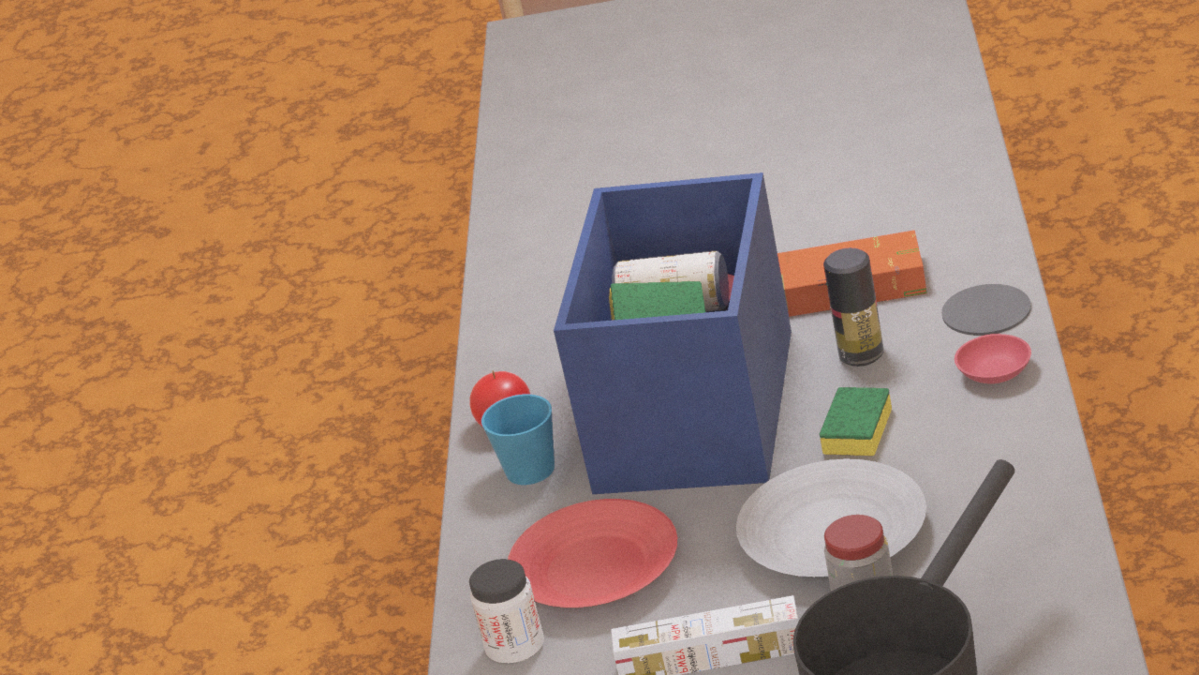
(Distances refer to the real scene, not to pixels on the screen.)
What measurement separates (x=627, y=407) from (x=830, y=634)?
40.6cm

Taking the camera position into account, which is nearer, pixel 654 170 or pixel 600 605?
pixel 600 605

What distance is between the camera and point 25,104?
5743 millimetres

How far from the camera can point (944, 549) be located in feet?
8.273

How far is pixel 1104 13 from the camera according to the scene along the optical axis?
16.835ft

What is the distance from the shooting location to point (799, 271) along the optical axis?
3121 millimetres

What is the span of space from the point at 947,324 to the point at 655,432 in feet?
1.379

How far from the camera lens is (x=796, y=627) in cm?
247.7

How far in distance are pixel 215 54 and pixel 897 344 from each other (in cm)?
306.9

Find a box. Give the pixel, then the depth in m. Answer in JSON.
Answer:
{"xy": [707, 639], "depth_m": 2.576}

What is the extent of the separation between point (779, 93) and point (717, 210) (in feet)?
2.118

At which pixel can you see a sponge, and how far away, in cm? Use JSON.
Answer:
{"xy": [855, 421], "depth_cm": 285.9}

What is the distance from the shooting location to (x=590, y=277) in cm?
291.5

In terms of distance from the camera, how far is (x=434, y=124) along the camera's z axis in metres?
5.283

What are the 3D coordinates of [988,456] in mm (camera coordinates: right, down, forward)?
(422, 128, 2807)

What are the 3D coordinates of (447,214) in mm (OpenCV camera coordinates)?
(-291, -236, 4954)

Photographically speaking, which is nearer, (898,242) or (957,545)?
(957,545)

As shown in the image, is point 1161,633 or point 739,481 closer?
point 739,481

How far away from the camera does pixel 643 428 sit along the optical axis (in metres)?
2.826
